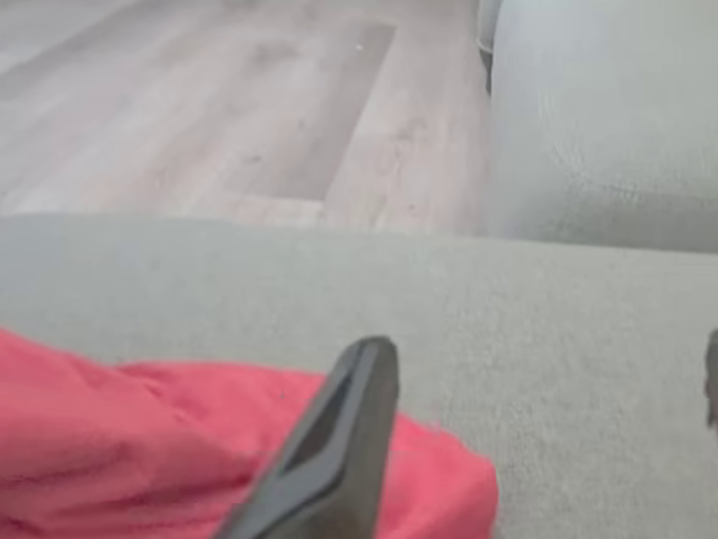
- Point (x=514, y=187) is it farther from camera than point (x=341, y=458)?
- Yes
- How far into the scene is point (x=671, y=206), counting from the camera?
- 627 millimetres from the camera.
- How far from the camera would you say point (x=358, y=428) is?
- Estimated at 92 millimetres.
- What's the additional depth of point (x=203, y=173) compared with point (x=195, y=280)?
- Looks like 1007 millimetres.
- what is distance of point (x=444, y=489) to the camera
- About 249 millimetres from the camera.
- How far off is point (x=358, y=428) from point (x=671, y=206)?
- The distance is about 598 millimetres.
